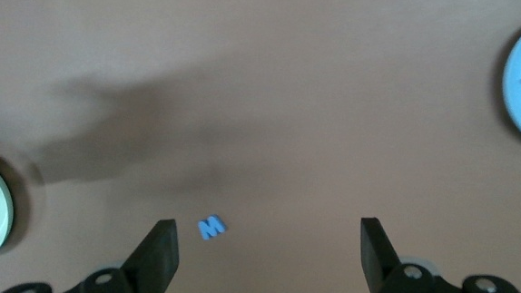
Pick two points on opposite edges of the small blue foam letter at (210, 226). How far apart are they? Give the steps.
Real span ≈ 4.1 cm
Endpoints: (200, 232), (222, 221)
Span in the image = √((222 − 200)² + (232 − 221)²) = 25 px
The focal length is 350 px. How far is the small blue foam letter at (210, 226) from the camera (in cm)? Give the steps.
Distance = focal length × real span ÷ span in the image = 350 × 4.1 ÷ 25 = 57.4 cm
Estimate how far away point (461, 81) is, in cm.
49.4
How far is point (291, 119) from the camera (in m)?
0.531
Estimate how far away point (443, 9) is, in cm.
48.8
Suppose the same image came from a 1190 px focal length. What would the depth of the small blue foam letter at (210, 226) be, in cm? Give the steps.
Distance = focal length × real span ÷ span in the image = 1190 × 4.1 ÷ 25 = 195.2 cm
